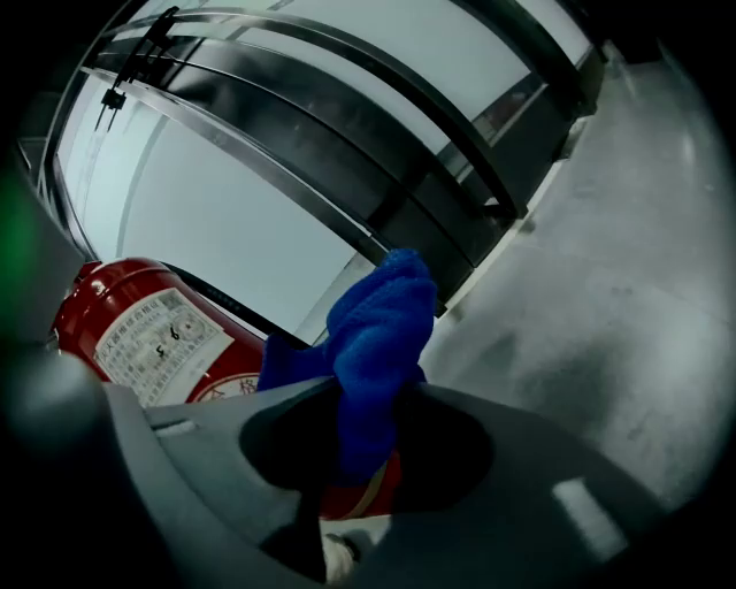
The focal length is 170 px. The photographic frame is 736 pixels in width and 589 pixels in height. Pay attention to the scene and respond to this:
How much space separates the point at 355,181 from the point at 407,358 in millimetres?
298

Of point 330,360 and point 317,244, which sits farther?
point 317,244

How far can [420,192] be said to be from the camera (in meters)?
0.287

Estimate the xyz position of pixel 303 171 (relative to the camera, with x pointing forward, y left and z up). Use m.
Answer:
(0.256, 0.116, 0.213)

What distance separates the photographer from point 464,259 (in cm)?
33.8

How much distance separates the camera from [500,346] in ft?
0.699

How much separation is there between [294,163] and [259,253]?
17.7cm

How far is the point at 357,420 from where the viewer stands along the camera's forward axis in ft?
0.261

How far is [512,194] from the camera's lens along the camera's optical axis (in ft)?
0.735

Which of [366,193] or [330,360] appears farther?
[366,193]

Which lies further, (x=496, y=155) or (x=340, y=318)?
(x=496, y=155)

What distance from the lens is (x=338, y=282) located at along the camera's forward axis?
332mm

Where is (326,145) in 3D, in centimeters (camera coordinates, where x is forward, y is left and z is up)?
(24.3, 7.5, 25.8)

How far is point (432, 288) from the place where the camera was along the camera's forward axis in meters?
0.095

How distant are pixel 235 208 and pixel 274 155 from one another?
12.2cm

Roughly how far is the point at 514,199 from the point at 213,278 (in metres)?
0.607

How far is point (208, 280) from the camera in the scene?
0.298 metres

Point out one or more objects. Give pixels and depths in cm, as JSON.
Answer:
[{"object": "blue cloth", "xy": [380, 334], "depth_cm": 8.4}]
